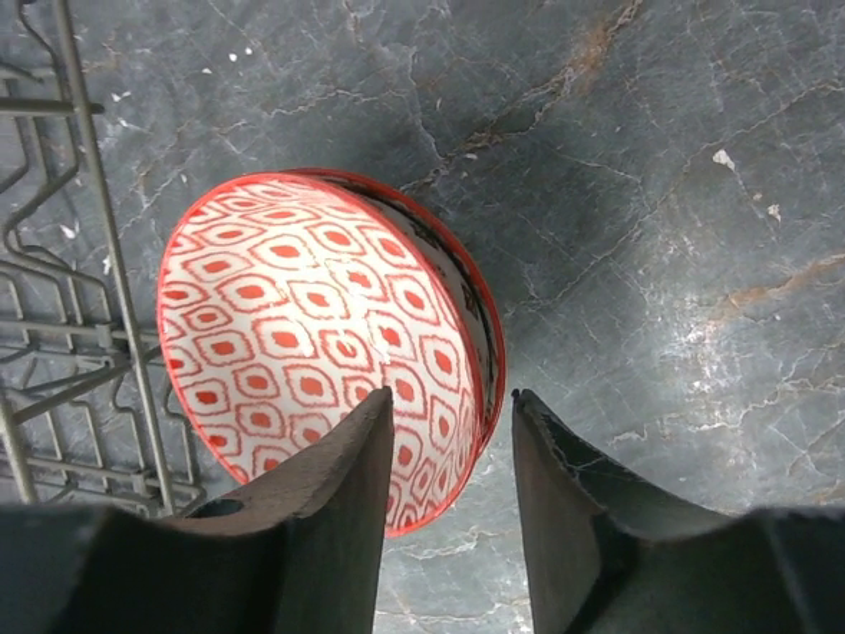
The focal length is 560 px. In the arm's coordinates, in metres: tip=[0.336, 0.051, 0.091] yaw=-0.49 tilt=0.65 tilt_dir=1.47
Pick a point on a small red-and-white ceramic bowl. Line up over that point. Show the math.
Small red-and-white ceramic bowl: pixel (313, 290)
Spot straight below the gripper: (507, 332)
Gap right in the picture ≈ -0.065 m
Gap up in the picture ≈ 0.020 m
Picture right, in the arm's axes = (cos(yaw), sin(yaw)) = (cos(-0.49), sin(-0.49)) = (0.882, -0.471)
Picture up, in the arm's axes = (-sin(yaw), cos(yaw)) = (0.471, 0.882)
Move = gap right × picture right + gap up × picture up = -0.065 × (0.882, -0.471) + 0.020 × (0.471, 0.882) = (-0.048, 0.048) m
Goal = tip + move = (0.336, 0.051) + (-0.048, 0.048) = (0.288, 0.099) m
Length of the move = √((-0.048)² + 0.048²) = 0.068 m
Lined up before moving (within 0.02 m)? 0.068 ≥ 0.02, so no
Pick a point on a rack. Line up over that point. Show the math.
Rack: pixel (93, 426)
Spot straight below the gripper: (507, 332)
Gap right in the picture ≈ -0.226 m
Gap up in the picture ≈ -0.072 m
Picture right, in the arm's axes = (cos(yaw), sin(yaw)) = (cos(-0.49), sin(-0.49)) = (0.882, -0.471)
Picture up, in the arm's axes = (-sin(yaw), cos(yaw)) = (0.471, 0.882)
Move = gap right × picture right + gap up × picture up = -0.226 × (0.882, -0.471) + (-0.072) × (0.471, 0.882) = (-0.233, 0.043) m
Goal = tip + move = (0.336, 0.051) + (-0.233, 0.043) = (0.103, 0.094) m
Length of the move = √((-0.233)² + 0.043²) = 0.237 m
Lined up before moving (within 0.02 m)? 0.237 ≥ 0.02, so no
